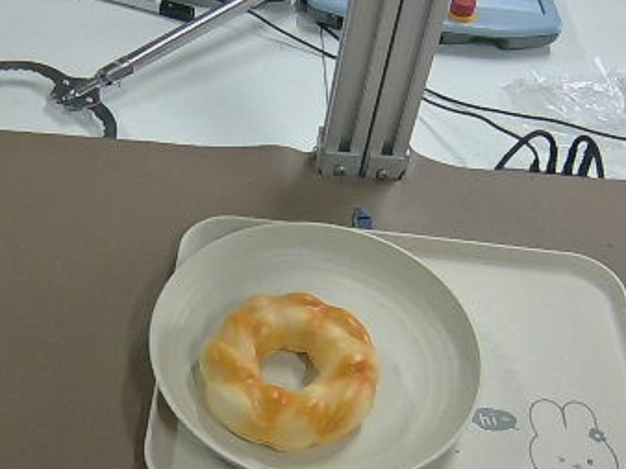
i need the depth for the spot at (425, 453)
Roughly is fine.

467mm.

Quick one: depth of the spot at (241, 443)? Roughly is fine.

464mm.

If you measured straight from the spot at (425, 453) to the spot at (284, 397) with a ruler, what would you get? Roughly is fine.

83mm.

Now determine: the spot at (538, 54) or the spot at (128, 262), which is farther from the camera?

The spot at (538, 54).

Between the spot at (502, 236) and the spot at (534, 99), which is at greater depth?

The spot at (534, 99).

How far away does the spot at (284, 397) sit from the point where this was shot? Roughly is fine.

466mm.

